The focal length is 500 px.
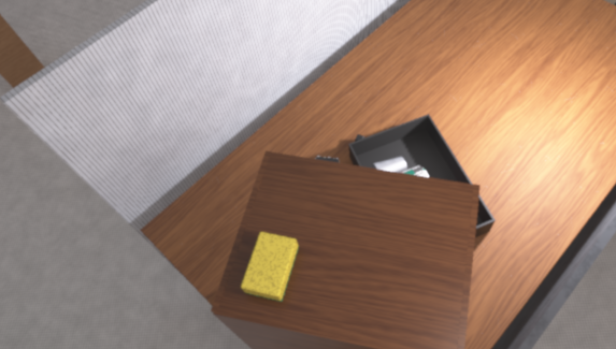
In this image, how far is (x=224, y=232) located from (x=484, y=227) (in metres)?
0.717

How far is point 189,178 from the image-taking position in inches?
63.64

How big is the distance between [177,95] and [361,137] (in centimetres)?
53.7

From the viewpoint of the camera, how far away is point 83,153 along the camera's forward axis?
1.250 meters

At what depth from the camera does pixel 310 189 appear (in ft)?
2.887

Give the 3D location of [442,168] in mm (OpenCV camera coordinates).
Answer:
(398, -19, 1464)

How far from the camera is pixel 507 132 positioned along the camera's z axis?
150.2 centimetres

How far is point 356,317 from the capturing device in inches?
29.99

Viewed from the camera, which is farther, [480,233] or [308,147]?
[308,147]

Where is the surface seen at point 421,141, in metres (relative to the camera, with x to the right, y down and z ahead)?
(0.349, -0.102, 1.518)

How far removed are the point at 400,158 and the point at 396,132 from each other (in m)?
0.098

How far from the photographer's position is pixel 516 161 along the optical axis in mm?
1449

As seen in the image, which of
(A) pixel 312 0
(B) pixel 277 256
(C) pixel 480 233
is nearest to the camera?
(B) pixel 277 256

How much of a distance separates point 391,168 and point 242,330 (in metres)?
0.712

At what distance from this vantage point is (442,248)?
798 millimetres

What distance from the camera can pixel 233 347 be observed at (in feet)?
7.042
